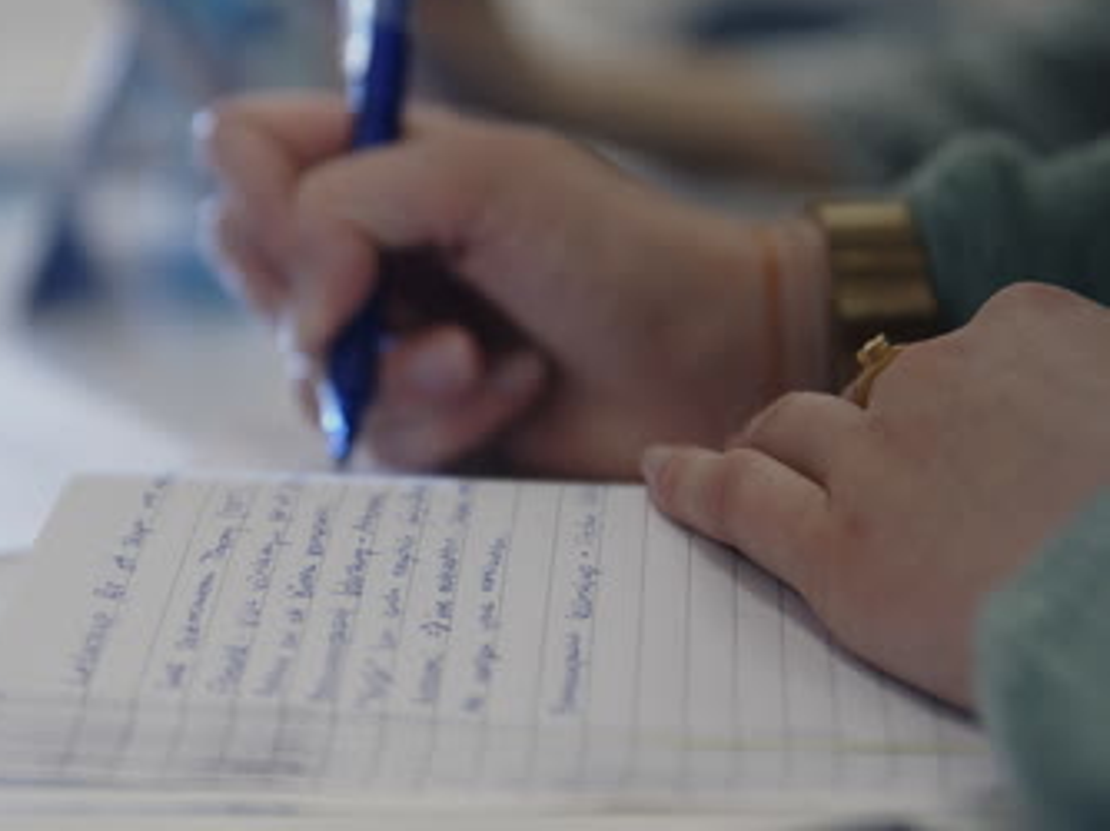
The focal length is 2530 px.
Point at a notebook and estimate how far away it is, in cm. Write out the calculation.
Pixel: (430, 656)
Opposite edges: (1, 626), (978, 736)
Span in pixels = √((978 − 1)² + (736 − 626)²) = 983 px
Real span ≈ 17.4 cm
Depth = focal length × real span ÷ span in pixels = 2530 × 17.4 ÷ 983 = 44.8 cm
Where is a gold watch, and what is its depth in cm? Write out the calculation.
Pixel: (875, 274)
Opposite edges: (855, 201), (895, 340)
Span in pixels = √((895 − 855)² + (340 − 201)²) = 145 px
Real span ≈ 3.2 cm
Depth = focal length × real span ÷ span in pixels = 2530 × 3.2 ÷ 145 = 55.8 cm
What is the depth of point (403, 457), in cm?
59.8
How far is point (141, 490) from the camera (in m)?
0.498
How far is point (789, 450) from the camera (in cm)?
48.2
